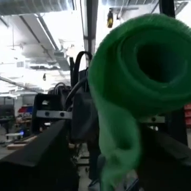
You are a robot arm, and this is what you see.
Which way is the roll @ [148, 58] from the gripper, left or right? Right, that's it.
